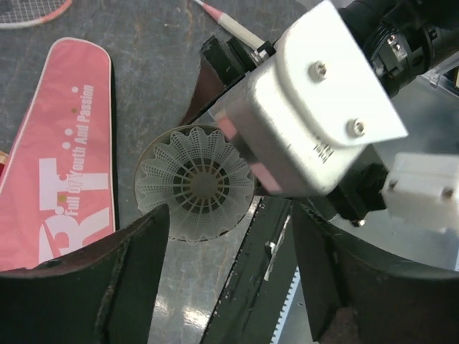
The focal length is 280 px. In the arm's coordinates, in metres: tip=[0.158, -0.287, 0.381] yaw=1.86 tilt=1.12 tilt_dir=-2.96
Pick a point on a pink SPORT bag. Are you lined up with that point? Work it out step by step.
Pink SPORT bag: pixel (58, 198)
Where the gripper would land if it went straight down: (230, 208)
Error right in the picture ≈ -0.211 m
Error up in the picture ≈ 0.045 m
Picture right, in the arm's axes = (cos(yaw), sin(yaw)) = (cos(1.86), sin(1.86)) = (-0.285, 0.958)
Picture up, in the arm's axes = (-sin(yaw), cos(yaw)) = (-0.958, -0.285)
Move = error right · picture right + error up · picture up = -0.211 · (-0.285, 0.958) + 0.045 · (-0.958, -0.285) = (0.017, -0.215) m
Goal = tip + move = (0.158, -0.287) + (0.017, -0.215) = (0.175, -0.502) m
Distance to move = √(0.017² + (-0.215)²) = 0.216 m
Lined up (within 0.02 m)? 0.216 ≥ 0.02, so no
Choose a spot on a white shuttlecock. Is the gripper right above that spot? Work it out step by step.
White shuttlecock: pixel (191, 171)
Where the gripper would land if it went straight down: (230, 208)
Error right in the picture ≈ -0.020 m
Error up in the picture ≈ 0.026 m
Picture right, in the arm's axes = (cos(yaw), sin(yaw)) = (cos(1.86), sin(1.86)) = (-0.285, 0.958)
Picture up, in the arm's axes = (-sin(yaw), cos(yaw)) = (-0.958, -0.285)
Move = error right · picture right + error up · picture up = -0.020 · (-0.285, 0.958) + 0.026 · (-0.958, -0.285) = (-0.019, -0.027) m
Goal = tip + move = (0.158, -0.287) + (-0.019, -0.027) = (0.139, -0.314) m
Distance to move = √((-0.019)² + (-0.027)²) = 0.033 m
Lined up (within 0.02 m)? 0.033 ≥ 0.02, so no
